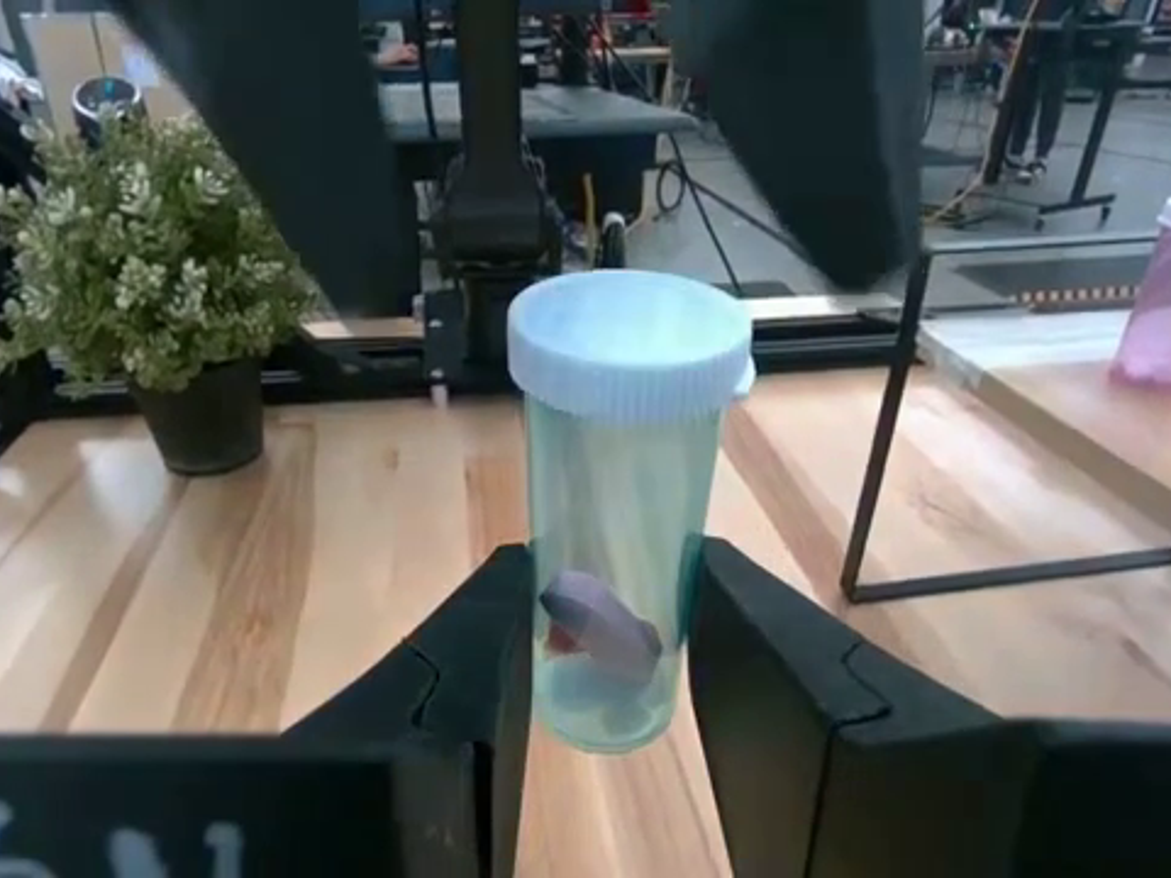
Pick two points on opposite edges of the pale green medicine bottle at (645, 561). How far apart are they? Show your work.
True span ≈ 6.3 cm
Edges: (625, 270), (657, 735)
Apparent span = √((657 - 625)² + (735 - 270)²) = 466 px
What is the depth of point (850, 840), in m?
0.06
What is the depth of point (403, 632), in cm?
38.8
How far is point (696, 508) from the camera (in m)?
0.09
